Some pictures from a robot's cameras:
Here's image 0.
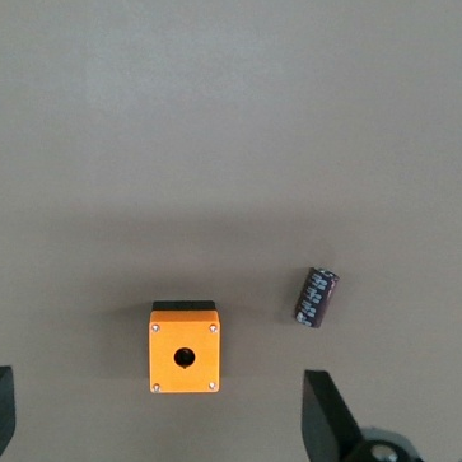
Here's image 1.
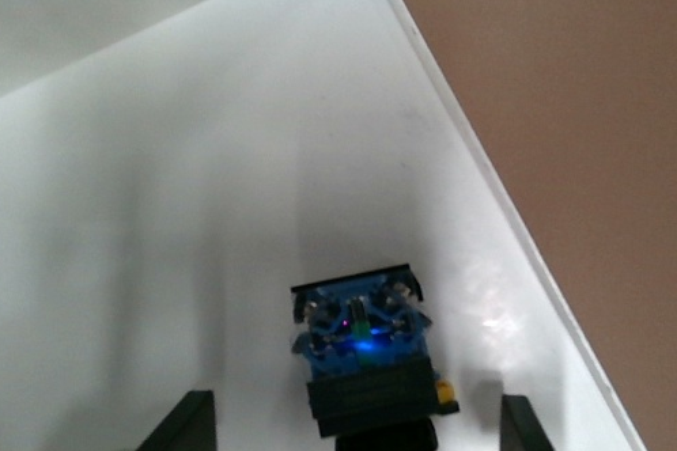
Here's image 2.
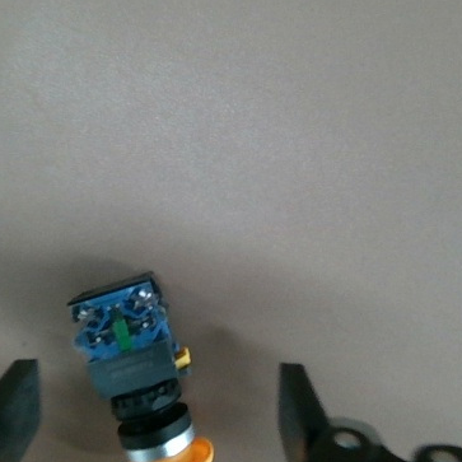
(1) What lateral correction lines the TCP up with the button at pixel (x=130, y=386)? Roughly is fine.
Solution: left: 14 mm
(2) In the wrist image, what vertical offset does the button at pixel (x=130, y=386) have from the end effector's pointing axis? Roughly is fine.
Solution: down: 13 mm
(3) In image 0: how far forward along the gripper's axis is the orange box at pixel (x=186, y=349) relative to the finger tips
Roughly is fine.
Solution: 342 mm
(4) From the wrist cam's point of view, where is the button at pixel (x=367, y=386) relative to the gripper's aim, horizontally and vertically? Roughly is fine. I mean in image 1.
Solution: right: 3 mm / up: 18 mm
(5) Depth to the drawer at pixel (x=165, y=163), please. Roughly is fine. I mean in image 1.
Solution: 175 mm
